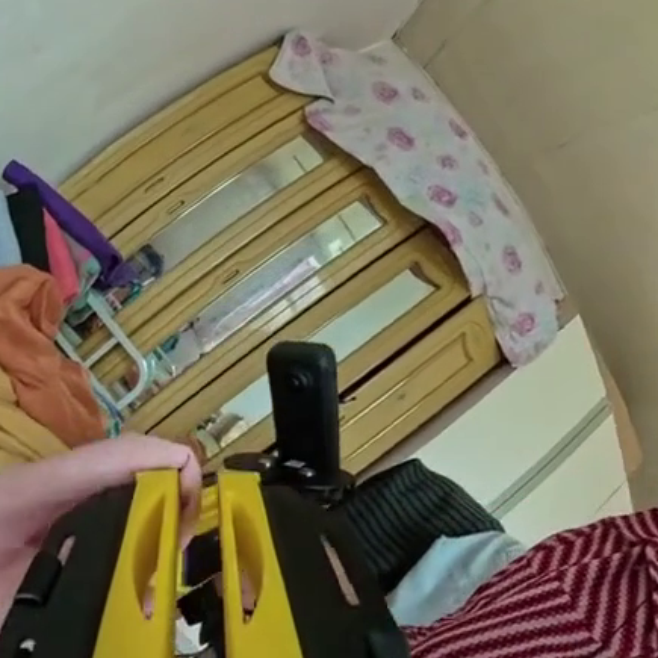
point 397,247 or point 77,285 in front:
point 77,285
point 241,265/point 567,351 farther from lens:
point 567,351
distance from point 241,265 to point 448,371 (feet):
3.2
